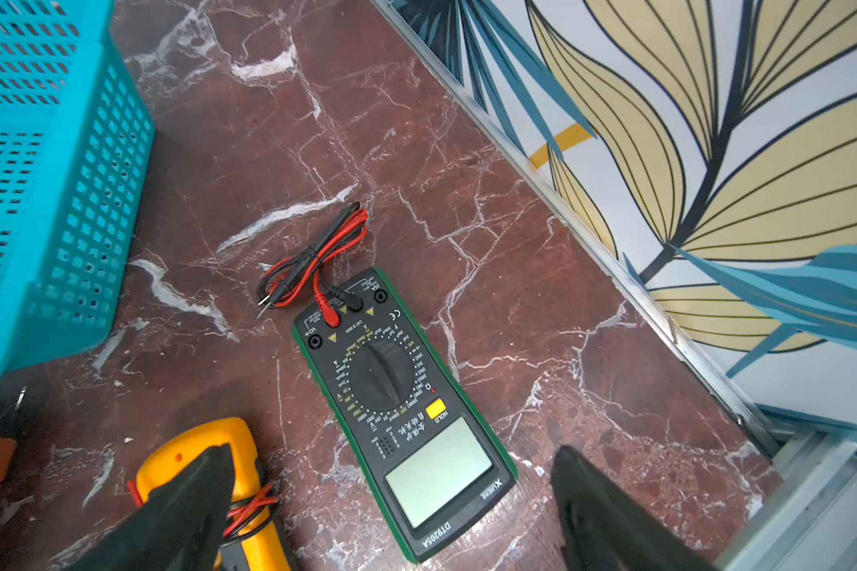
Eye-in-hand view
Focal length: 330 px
### Does the green meter have to shift right to be in line with the gripper, which stays put?
no

### i want the basket located at 40,127 where the green meter located at 439,471 is. how far left/right, up/down and forward/back in camera terms? [centimeters] Round it. Positive means right and down and forward.
36, 25, -9

